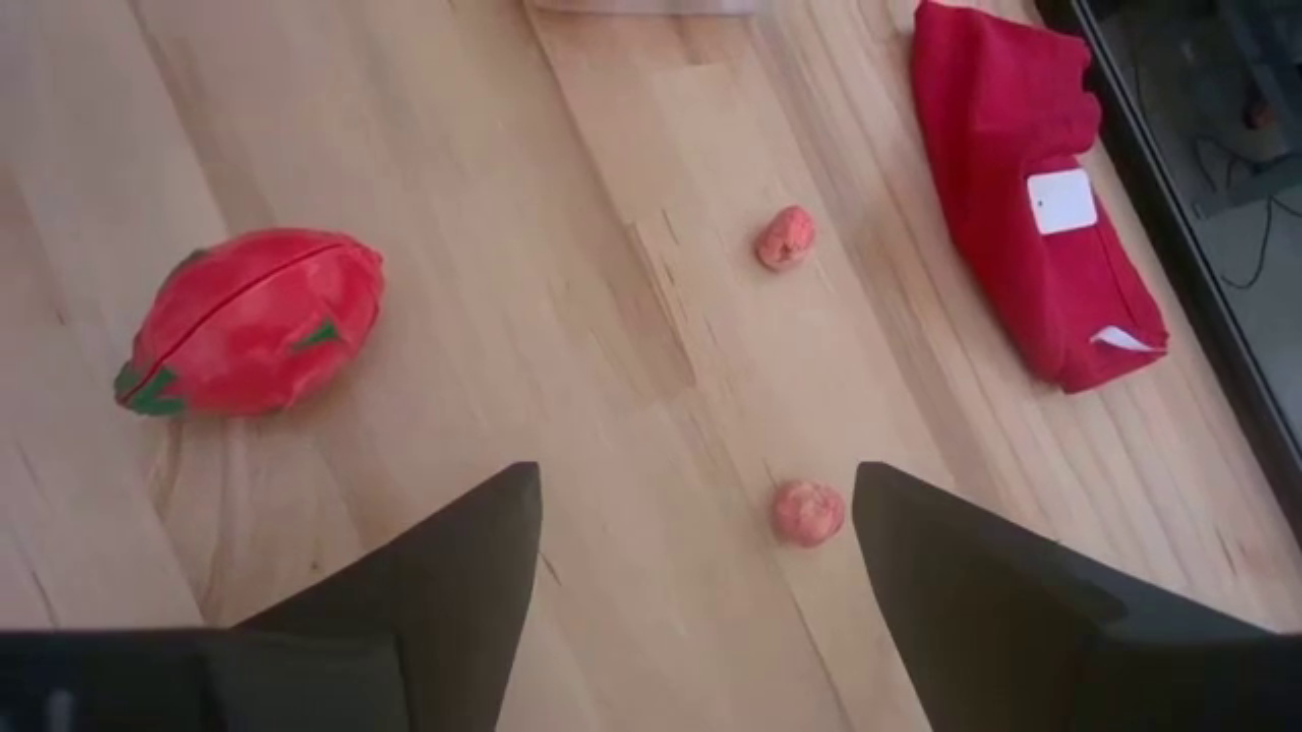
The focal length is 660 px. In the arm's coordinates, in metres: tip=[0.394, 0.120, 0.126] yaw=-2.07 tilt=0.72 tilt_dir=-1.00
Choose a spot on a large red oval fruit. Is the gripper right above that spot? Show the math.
Large red oval fruit: at (265, 312)
Spot straight below the gripper: (522, 517)
Gap right in the image: about -0.081 m
Gap up in the image: about 0.049 m
Image right, in the arm's axes = (cos(yaw), sin(yaw)) = (cos(-2.07), sin(-2.07)) = (-0.479, -0.878)
Image up, in the arm's axes = (-sin(yaw), cos(yaw)) = (0.878, -0.479)
Move = gap right * image right + gap up * image up = -0.081 * (-0.479, -0.878) + 0.049 * (0.878, -0.479) = (0.082, 0.048) m
New position = tip + move = (0.394, 0.120) + (0.082, 0.048) = (0.476, 0.168) m
Length of the move = sqrt(0.082^2 + 0.048^2) = 0.095 m
Lined up (within 0.02 m)? 0.095 >= 0.02, so no
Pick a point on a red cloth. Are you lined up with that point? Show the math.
Red cloth: at (1005, 108)
Spot straight below the gripper: (522, 517)
Gap right in the image: about 0.245 m
Gap up in the image: about 0.218 m
Image right, in the arm's axes = (cos(yaw), sin(yaw)) = (cos(-2.07), sin(-2.07)) = (-0.479, -0.878)
Image up, in the arm's axes = (-sin(yaw), cos(yaw)) = (0.878, -0.479)
Move = gap right * image right + gap up * image up = 0.245 * (-0.479, -0.878) + 0.218 * (0.878, -0.479) = (0.074, -0.320) m
New position = tip + move = (0.394, 0.120) + (0.074, -0.320) = (0.468, -0.200) m
Length of the move = sqrt(0.074^2 + (-0.320)^2) = 0.328 m
Lined up (within 0.02 m)? 0.328 >= 0.02, so no
